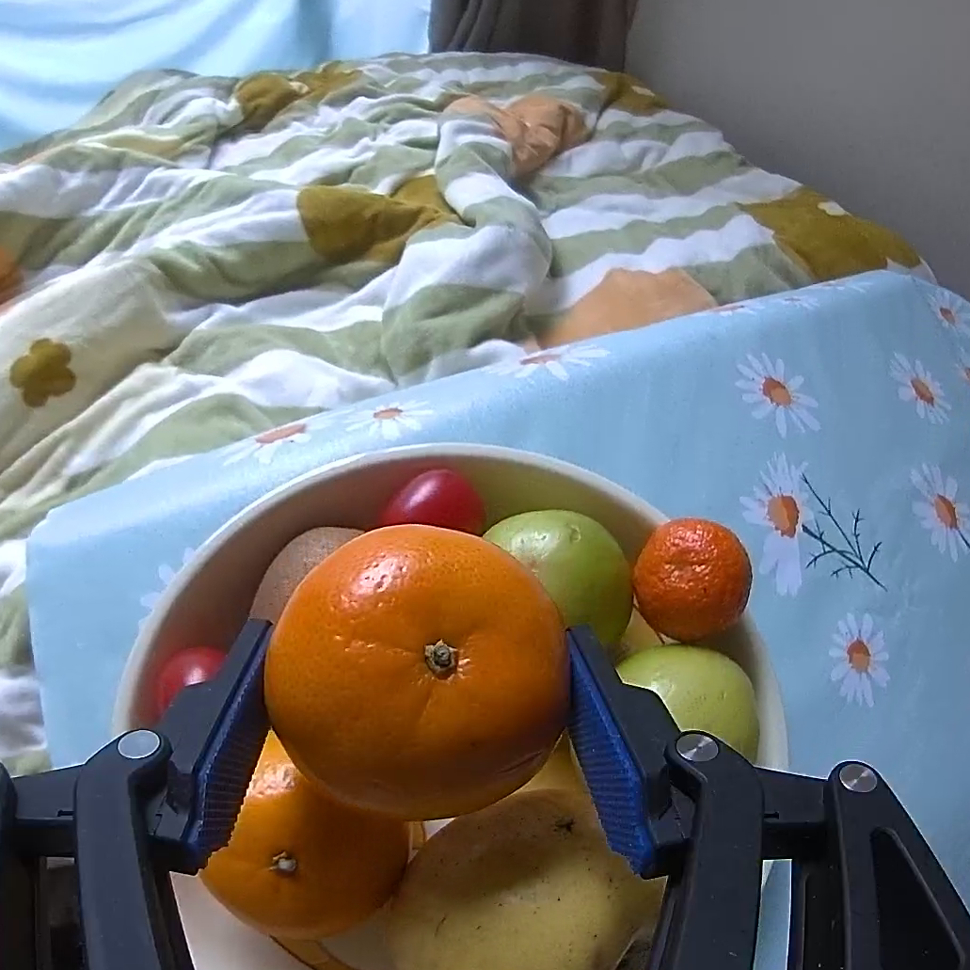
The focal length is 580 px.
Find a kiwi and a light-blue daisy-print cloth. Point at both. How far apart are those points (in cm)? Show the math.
Kiwi: pixel (292, 557), depth ≈ 16.5 cm
Light-blue daisy-print cloth: pixel (893, 680), depth ≈ 17.8 cm
Gap across the image ≈ 25.1 cm
Depth gap = 17.8 − 16.5 = 1.3 cm
Straight-line distance = √(gap across the image² + depth gap²) = √(25.1² + 1.3²) = 25.1 cm
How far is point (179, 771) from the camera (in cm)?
6.9
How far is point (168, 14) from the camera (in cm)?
82.8
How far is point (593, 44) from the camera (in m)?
1.048
